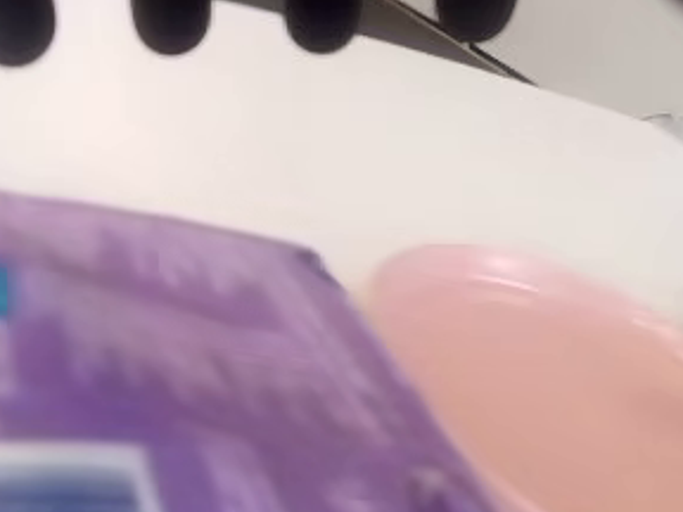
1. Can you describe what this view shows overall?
A blurry purple package with some blue and white patches fills the lower left, close to the camera. To its right is a pink, rounded dish on a white surface. Several dark rounded tips, likely part of the gripper, poke in along the top edge.
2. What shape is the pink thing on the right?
It has a rounded, oval-looking outline with a raised rim.
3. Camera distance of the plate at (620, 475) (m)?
0.304 metres
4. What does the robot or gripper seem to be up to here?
It seems to be handling or approaching a package near a dish, though one still photo can't confirm which.
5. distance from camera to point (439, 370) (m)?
0.306 metres
